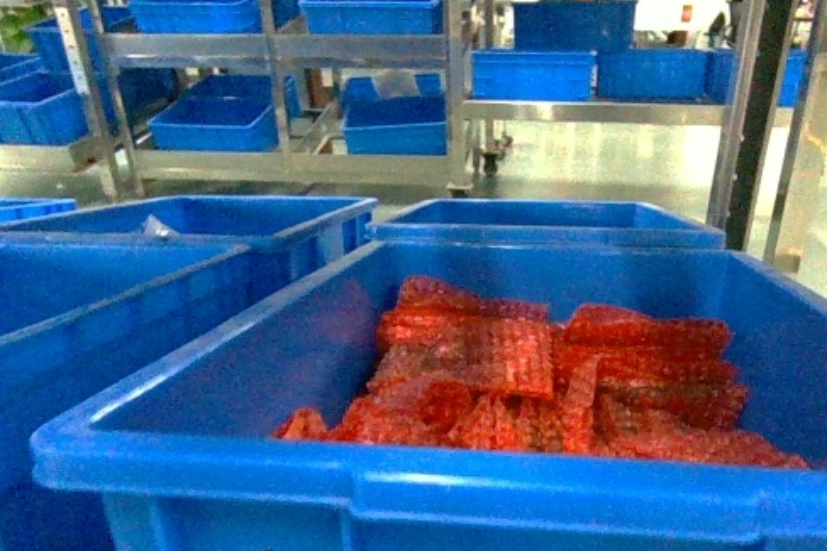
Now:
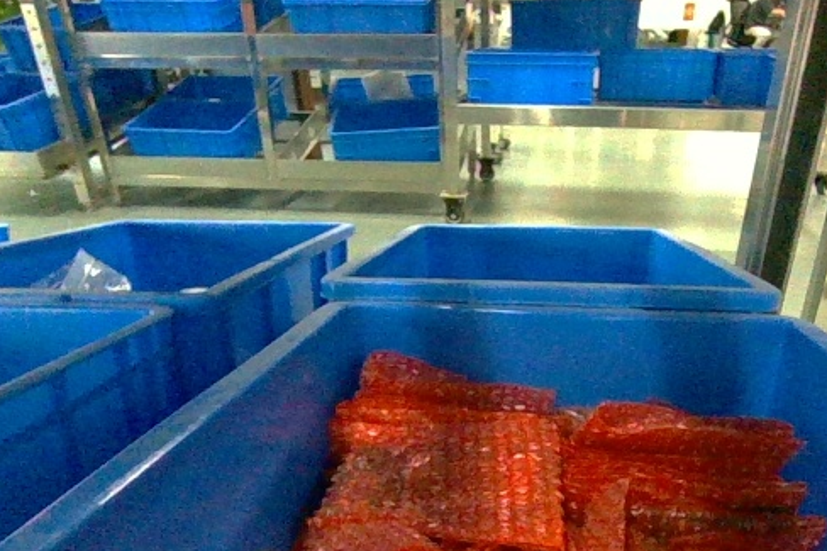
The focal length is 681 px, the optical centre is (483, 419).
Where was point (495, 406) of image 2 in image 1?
[502, 316]
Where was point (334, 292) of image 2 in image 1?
[376, 234]
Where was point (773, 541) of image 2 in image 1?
[710, 404]
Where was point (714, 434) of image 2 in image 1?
[666, 328]
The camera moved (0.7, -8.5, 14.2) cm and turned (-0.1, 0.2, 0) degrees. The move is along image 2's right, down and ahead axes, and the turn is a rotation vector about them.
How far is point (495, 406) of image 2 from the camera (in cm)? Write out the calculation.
Match in image 1: (502, 316)
Lens distortion: small
Without the rotation = (502, 316) rotated by (0.1, -0.2, 0) degrees = (500, 315)
Disparity in y = 315 − 406 = -91 px
Pixels from centre = 315 − 419 = -104 px
Depth = (focal length × move down − pixels from centre × move ahead) ÷ disparity = (681 × (-8.5) − (-104) × 14.2) ÷ (-91) = (-5788.5 − (-1476.8)) ÷ (-91) = -4311.7 ÷ (-91) = 47.4 cm
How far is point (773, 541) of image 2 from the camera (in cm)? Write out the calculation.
Match in image 1: (710, 404)
Lens distortion: small
Without the rotation = (710, 404) rotated by (0.1, -0.2, 0) degrees = (707, 403)
Disparity in y = 403 − 541 = -138 px
Pixels from centre = 403 − 419 = -16 px
Depth = (focal length × move down − pixels from centre × move ahead) ÷ disparity = (681 × (-8.5) − (-16) × 14.2) ÷ (-138) = (-5788.5 − (-227.2)) ÷ (-138) = -5561.3 ÷ (-138) = 40.3 cm
